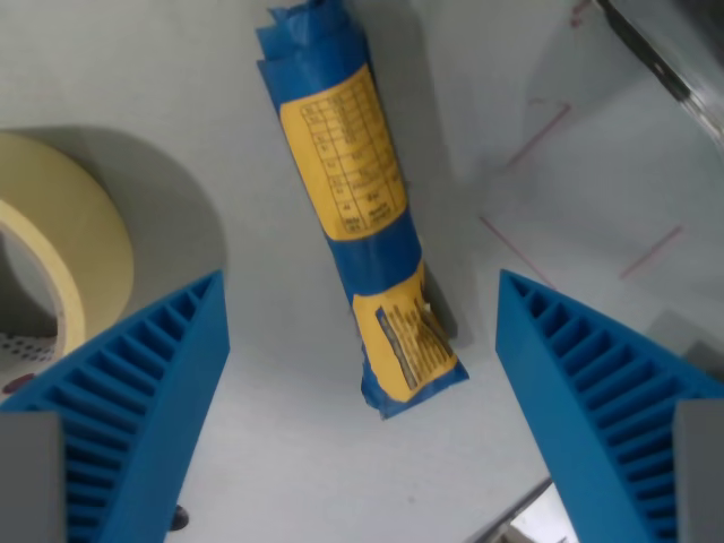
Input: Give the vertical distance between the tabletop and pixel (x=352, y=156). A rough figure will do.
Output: 0.03 m.
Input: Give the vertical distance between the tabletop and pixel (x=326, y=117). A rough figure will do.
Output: 0.03 m.
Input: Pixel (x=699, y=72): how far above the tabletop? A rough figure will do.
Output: 0.02 m.
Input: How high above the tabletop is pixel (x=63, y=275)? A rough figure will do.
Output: 0.05 m.
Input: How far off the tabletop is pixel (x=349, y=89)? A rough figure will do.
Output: 0.03 m.
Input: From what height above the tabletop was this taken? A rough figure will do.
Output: 0.25 m.
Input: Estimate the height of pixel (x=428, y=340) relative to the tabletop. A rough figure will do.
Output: 0.03 m.
